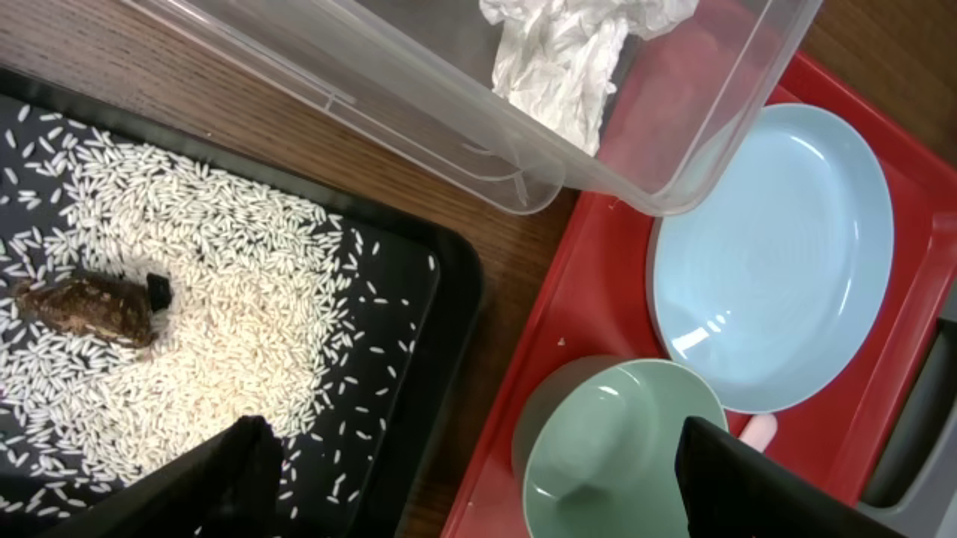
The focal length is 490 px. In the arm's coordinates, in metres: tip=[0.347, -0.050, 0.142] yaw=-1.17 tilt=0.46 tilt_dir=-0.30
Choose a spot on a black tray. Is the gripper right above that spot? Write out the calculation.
Black tray: pixel (443, 290)
Where the gripper would land: (384, 306)
Offset right in the picture ≈ 0.029 m
Offset up in the picture ≈ 0.006 m
Picture right, in the arm's axes = (cos(yaw), sin(yaw)) = (cos(-1.17), sin(-1.17)) = (0.390, -0.921)
Picture up, in the arm's axes = (-sin(yaw), cos(yaw)) = (0.921, 0.390)
Move = offset right * picture right + offset up * picture up = 0.029 * (0.390, -0.921) + 0.006 * (0.921, 0.390) = (0.017, -0.024) m
Goal = tip + move = (0.347, -0.050) + (0.017, -0.024) = (0.364, -0.074) m
Length of the move = sqrt(0.017^2 + (-0.024)^2) = 0.029 m
Lined up (within 0.02 m)? 0.029 >= 0.02, so no
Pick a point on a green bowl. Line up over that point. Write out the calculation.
Green bowl: pixel (606, 411)
Where the gripper would land: (384, 306)
Offset right in the picture ≈ 0.127 m
Offset up in the picture ≈ -0.069 m
Picture right, in the arm's axes = (cos(yaw), sin(yaw)) = (cos(-1.17), sin(-1.17)) = (0.390, -0.921)
Picture up, in the arm's axes = (-sin(yaw), cos(yaw)) = (0.921, 0.390)
Move = offset right * picture right + offset up * picture up = 0.127 * (0.390, -0.921) + (-0.069) * (0.921, 0.390) = (-0.014, -0.144) m
Goal = tip + move = (0.347, -0.050) + (-0.014, -0.144) = (0.333, -0.194) m
Length of the move = sqrt((-0.014)^2 + (-0.144)^2) = 0.145 m
Lined up before moving (within 0.02 m)? 0.145 >= 0.02, so no
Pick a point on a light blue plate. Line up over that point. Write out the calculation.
Light blue plate: pixel (769, 262)
Where the gripper would land: (384, 306)
Offset right in the picture ≈ 0.240 m
Offset up in the picture ≈ 0.017 m
Picture right, in the arm's axes = (cos(yaw), sin(yaw)) = (cos(-1.17), sin(-1.17)) = (0.390, -0.921)
Picture up, in the arm's axes = (-sin(yaw), cos(yaw)) = (0.921, 0.390)
Move = offset right * picture right + offset up * picture up = 0.240 * (0.390, -0.921) + 0.017 * (0.921, 0.390) = (0.109, -0.214) m
Goal = tip + move = (0.347, -0.050) + (0.109, -0.214) = (0.456, -0.264) m
Length of the move = sqrt(0.109^2 + (-0.214)^2) = 0.240 m
Lined up before moving (within 0.02 m)? 0.240 >= 0.02, so no
